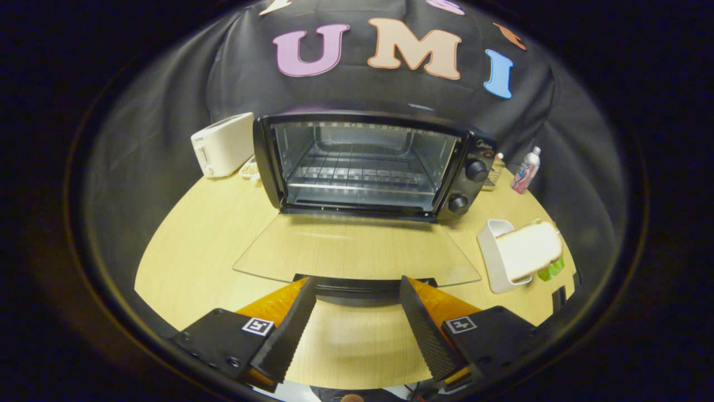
How much extra depth does the white pop-up toaster @ (223, 144) have over the white dish @ (497, 262) (centimeters)?
Answer:
11.1 cm.
What is the depth value of the bench @ (206, 234) (centimeters)?
Answer:
24.5 cm.
Guess how far the toaster oven @ (370, 165) is from the lens. (in centimeters)
Answer:
37.9 cm.
Looking at this photo, what's the depth of pixel (489, 111) (centimeters)?
Answer:
52.6 cm.
distance from camera to pixel (416, 190) (centimeters)?
Answer:
31.3 cm.
Pixel (307, 149) vs pixel (357, 224): is the first one nearer the camera?
Answer:
No.
how far away is pixel (239, 139) from the camera in this shot
(in centimeters)
Answer:
37.6 cm.
